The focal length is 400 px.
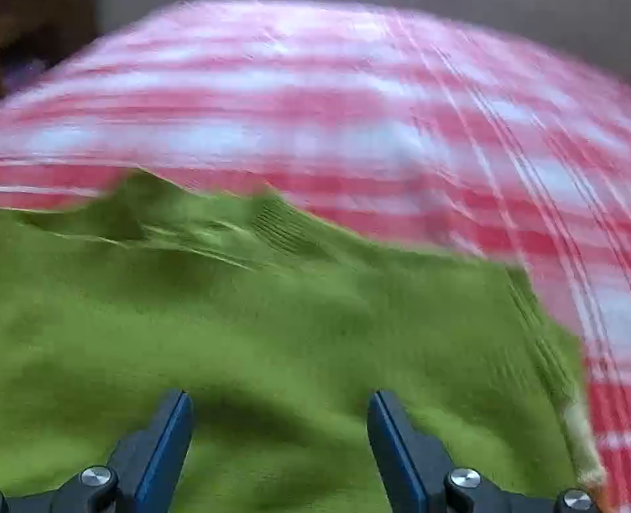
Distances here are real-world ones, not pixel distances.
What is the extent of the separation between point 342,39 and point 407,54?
0.118 metres

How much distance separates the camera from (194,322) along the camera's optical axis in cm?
17.6

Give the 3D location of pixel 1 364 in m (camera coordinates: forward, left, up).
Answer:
(0.144, 0.150, -0.049)

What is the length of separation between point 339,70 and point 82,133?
315 millimetres

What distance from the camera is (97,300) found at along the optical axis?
18.5 centimetres

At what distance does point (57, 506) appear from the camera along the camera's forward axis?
0.053 metres

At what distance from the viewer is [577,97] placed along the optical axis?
572 millimetres

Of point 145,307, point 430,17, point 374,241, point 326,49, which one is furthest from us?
point 430,17

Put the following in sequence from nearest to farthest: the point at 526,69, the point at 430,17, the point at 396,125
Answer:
the point at 396,125, the point at 526,69, the point at 430,17

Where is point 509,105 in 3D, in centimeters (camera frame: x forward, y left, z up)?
(46.1, -25.7, 20.2)

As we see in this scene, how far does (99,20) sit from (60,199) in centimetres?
215.7

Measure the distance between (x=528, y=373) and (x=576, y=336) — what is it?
56mm

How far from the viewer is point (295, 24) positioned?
0.713 meters

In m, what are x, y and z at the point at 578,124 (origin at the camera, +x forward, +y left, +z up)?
(0.457, -0.373, 0.192)

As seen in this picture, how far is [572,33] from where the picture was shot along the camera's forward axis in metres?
1.460

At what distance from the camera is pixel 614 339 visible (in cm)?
20.0

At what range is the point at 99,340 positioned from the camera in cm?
16.2

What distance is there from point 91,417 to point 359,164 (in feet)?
0.821

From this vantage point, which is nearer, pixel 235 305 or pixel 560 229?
pixel 235 305

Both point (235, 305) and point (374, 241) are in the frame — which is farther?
point (374, 241)

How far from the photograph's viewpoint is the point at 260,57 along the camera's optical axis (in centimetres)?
51.8

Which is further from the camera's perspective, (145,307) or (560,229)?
(560,229)

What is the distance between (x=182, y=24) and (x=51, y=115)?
1.626 feet
